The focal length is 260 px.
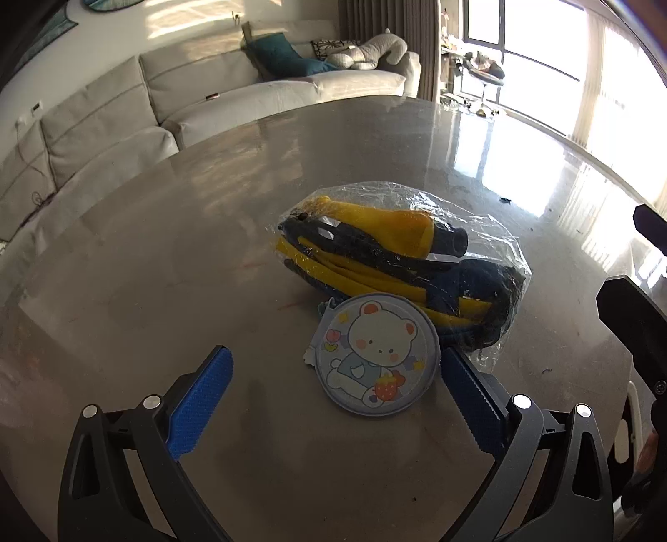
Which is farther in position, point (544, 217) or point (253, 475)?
point (544, 217)

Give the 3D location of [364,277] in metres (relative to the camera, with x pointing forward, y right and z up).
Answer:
(0.128, 0.015, 0.001)

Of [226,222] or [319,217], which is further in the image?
[226,222]

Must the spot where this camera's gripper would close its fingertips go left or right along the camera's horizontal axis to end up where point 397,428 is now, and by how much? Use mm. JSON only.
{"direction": "right", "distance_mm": 30}

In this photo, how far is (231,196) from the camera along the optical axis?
0.805 feet

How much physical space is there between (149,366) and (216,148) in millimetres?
373

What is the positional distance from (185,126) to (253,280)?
40.29 inches

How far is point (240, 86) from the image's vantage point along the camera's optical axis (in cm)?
120.4

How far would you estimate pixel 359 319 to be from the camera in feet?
0.373

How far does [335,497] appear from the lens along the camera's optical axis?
0.086 metres

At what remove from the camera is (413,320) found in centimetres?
10.8

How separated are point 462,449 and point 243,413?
11.2 centimetres

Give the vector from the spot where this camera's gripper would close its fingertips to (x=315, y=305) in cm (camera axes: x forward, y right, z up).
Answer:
(2.3, -1.1, 1.9)

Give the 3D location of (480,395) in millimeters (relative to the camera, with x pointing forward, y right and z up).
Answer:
(73, 51, -41)

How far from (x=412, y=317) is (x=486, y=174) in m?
0.261

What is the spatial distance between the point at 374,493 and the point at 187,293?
17.2 cm

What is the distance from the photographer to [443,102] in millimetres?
2249

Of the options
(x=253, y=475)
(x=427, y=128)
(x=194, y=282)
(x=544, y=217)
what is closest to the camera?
(x=253, y=475)

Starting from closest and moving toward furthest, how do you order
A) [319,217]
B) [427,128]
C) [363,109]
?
[319,217] → [427,128] → [363,109]

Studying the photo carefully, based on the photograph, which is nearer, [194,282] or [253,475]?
[253,475]

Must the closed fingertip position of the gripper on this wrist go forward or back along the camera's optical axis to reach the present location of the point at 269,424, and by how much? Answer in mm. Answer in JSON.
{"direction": "back", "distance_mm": 20}

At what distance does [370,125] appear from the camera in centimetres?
37.1

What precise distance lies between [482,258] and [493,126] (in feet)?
1.778

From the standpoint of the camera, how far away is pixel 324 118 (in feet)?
1.356

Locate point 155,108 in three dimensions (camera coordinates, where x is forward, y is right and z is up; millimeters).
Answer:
(961, -1035, 991)

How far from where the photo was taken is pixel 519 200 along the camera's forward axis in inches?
8.79

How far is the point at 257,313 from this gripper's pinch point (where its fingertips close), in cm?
5.4
